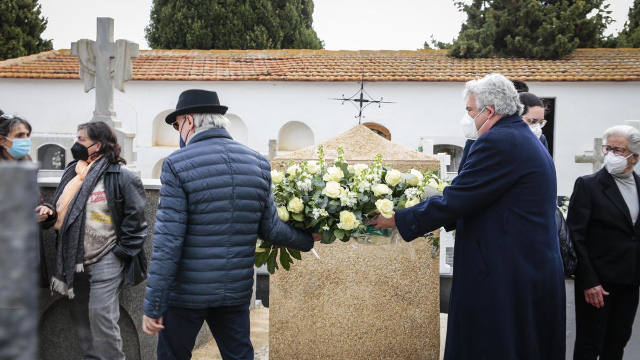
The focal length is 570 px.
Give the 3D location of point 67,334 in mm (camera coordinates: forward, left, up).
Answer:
(4438, 1972, -1203)

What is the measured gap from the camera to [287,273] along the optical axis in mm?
4344

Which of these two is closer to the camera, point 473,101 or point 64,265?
point 473,101

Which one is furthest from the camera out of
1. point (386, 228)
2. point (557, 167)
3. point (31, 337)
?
point (557, 167)

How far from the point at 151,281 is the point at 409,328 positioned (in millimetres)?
2190

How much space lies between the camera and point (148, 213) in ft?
14.1

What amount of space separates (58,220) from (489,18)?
780 inches

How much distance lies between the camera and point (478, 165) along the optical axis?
9.05 feet

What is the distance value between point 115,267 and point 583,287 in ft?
10.2

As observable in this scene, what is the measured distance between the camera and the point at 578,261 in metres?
3.77

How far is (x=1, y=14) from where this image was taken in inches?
955

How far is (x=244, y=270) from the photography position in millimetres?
2973

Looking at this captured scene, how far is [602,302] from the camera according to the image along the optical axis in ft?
12.2

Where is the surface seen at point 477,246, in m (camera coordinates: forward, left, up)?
(2.74, -0.76, -0.32)

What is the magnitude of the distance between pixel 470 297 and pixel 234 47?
958 inches

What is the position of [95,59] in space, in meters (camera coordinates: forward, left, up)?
(9.30, 3.67, 1.97)

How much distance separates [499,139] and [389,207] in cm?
80

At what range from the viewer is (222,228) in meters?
2.90

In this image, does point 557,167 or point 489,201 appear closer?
point 489,201

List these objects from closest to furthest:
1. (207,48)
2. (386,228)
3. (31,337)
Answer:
(31,337), (386,228), (207,48)

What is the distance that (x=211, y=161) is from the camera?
2.90 m

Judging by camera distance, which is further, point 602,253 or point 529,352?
point 602,253

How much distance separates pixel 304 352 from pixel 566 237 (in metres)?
2.07
